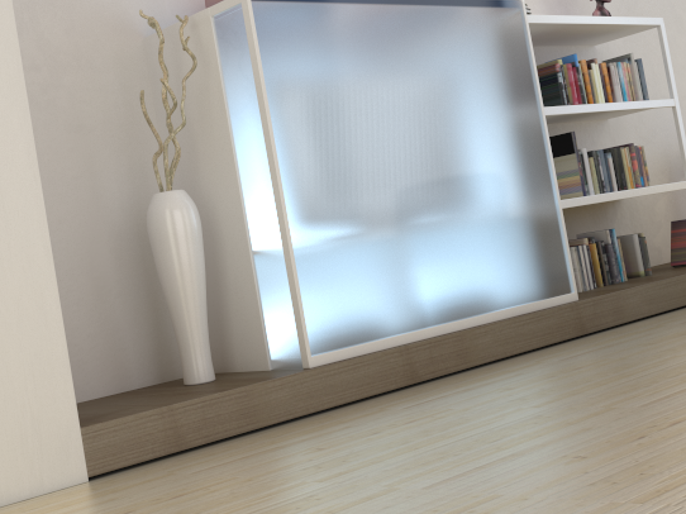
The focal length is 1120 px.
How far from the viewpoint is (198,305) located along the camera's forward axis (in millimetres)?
4122

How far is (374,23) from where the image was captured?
450 cm

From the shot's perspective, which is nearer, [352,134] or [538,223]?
[352,134]

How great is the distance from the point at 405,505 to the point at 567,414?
957 mm

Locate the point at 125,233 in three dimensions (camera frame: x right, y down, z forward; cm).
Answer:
(-86, -9, 438)

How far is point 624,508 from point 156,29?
272cm

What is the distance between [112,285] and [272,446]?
1161 mm

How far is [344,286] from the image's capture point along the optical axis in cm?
423

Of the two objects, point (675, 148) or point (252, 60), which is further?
point (675, 148)

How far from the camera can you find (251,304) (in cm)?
425

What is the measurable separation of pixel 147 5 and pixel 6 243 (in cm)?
167

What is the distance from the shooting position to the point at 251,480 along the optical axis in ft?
9.82

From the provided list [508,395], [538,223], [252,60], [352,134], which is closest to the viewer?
[508,395]

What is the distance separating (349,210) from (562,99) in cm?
195

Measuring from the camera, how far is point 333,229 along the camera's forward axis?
166 inches

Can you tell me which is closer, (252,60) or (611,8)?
(252,60)

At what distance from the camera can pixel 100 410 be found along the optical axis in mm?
3756

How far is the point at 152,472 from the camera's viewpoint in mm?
3348

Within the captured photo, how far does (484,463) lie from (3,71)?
5.94 ft

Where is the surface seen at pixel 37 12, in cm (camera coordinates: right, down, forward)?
(-118, -94, 421)

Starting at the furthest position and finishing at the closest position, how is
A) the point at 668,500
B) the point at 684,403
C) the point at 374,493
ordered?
1. the point at 684,403
2. the point at 374,493
3. the point at 668,500

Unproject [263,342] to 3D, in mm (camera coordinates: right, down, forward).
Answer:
(-299, 321, 4223)

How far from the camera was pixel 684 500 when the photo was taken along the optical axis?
216cm
